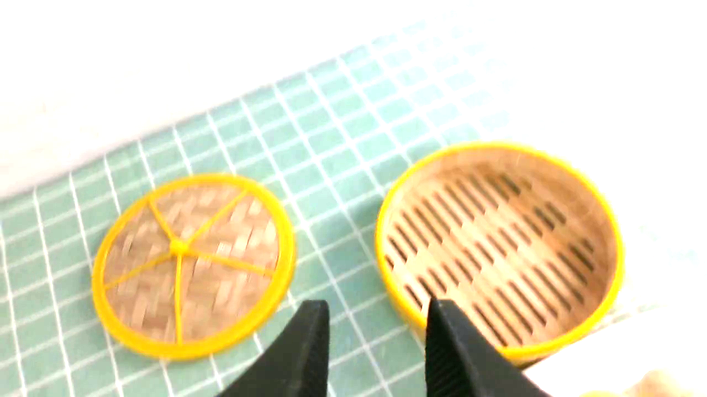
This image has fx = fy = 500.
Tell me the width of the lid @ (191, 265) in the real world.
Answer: 9 inches.
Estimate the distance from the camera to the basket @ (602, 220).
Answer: 18 inches.
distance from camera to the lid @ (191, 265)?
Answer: 21 inches.
